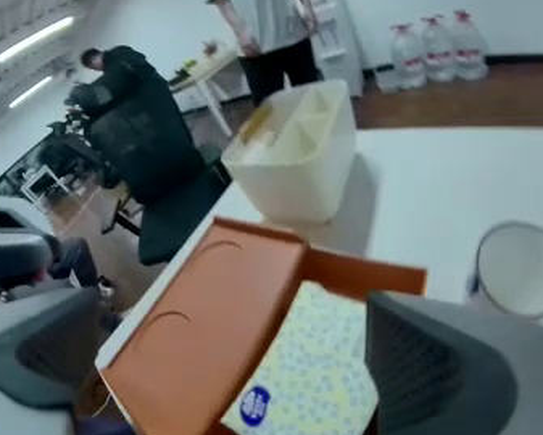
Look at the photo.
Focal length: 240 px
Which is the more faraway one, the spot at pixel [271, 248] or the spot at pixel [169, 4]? The spot at pixel [169, 4].
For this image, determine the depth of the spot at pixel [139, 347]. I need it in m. 0.240 m.
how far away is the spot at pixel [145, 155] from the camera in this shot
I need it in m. 1.202 m.
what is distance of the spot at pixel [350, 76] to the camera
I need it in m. 1.878 m.
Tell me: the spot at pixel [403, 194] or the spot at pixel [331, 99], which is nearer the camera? The spot at pixel [403, 194].
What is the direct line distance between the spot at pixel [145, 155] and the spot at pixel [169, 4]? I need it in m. 2.623 m.
